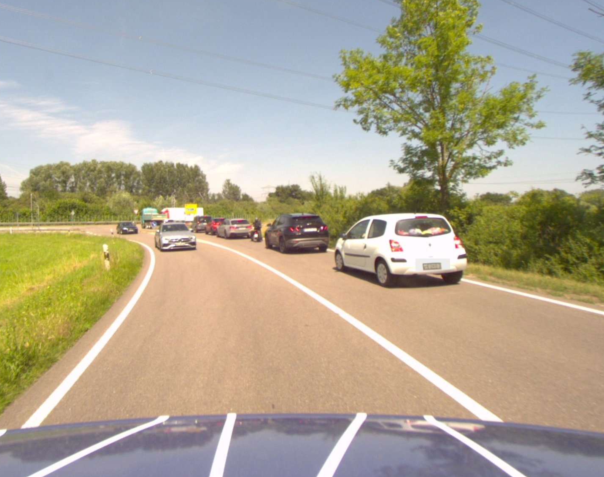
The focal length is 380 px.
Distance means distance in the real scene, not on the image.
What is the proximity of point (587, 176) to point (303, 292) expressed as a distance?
666cm

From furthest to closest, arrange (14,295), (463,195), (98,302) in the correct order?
1. (463,195)
2. (14,295)
3. (98,302)

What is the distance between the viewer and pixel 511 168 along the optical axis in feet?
50.9

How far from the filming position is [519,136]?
48.9 feet

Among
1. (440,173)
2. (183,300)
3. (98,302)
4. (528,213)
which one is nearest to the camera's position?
(98,302)

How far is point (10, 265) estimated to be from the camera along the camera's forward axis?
1744 cm

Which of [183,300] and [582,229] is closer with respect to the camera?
[183,300]

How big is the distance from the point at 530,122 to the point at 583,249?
7.12m

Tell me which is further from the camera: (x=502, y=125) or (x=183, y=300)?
(x=502, y=125)

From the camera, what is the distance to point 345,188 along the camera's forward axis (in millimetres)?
36690

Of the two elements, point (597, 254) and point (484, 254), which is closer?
point (597, 254)

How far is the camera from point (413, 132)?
15.4 metres

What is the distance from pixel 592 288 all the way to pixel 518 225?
11.1 feet

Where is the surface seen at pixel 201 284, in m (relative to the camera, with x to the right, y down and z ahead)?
(-2.65, 1.18, 9.55)

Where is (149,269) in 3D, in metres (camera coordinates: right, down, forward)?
(-5.35, 1.09, 12.54)

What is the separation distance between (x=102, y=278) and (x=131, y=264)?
67.7 inches

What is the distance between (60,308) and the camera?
20.0 feet

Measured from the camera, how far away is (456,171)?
14657 millimetres

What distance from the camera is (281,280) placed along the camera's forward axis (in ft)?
32.9

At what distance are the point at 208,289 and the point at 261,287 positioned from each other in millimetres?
1261

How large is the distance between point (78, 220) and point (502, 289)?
79.0 m

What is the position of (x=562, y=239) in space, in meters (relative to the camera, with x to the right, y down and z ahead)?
(5.88, 0.00, 10.31)

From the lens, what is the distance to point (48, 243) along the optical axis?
3163cm
